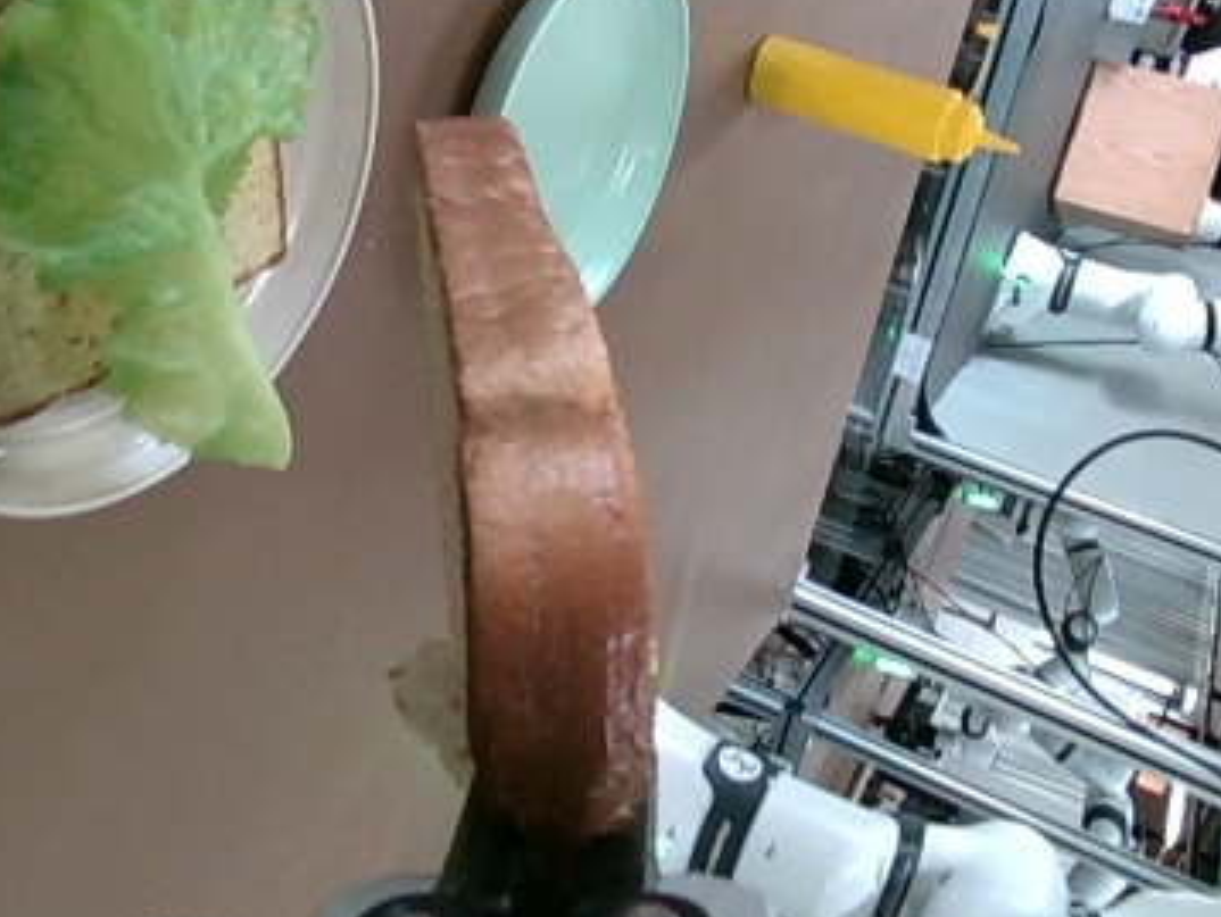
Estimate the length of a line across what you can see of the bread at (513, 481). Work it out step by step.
Actual size ≈ 1.9 cm
Edge pixels: (447, 488), (631, 470)
Size in pixels = √((631 − 447)² + (488 − 470)²) = 185 px
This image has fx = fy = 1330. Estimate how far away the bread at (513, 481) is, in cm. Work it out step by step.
Distance from the camera = focal length × actual size ÷ size in pixels = 1330 × 1.9 ÷ 185 = 13.7 cm
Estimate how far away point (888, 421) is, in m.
2.406
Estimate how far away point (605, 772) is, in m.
0.134
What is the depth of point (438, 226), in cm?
17.0
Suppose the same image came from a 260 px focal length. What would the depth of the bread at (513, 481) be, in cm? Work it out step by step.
Distance from the camera = focal length × actual size ÷ size in pixels = 260 × 1.9 ÷ 185 = 2.7 cm
